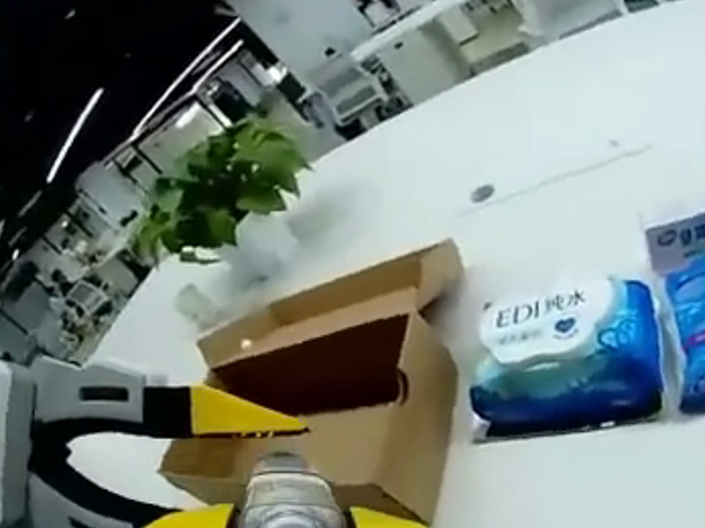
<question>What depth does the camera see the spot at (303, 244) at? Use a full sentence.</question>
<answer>Relative to the camera, the spot at (303, 244) sits at a depth of 87.8 centimetres.</answer>
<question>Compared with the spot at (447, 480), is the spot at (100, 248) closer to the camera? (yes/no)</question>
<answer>No.</answer>
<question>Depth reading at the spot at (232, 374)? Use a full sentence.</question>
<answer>The camera depth at the spot at (232, 374) is 49.0 centimetres.</answer>
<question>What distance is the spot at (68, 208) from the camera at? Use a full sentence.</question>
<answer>The camera depth at the spot at (68, 208) is 549.8 centimetres.</answer>
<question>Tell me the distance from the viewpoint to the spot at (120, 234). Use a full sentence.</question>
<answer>The spot at (120, 234) is at a depth of 544.9 centimetres.</answer>
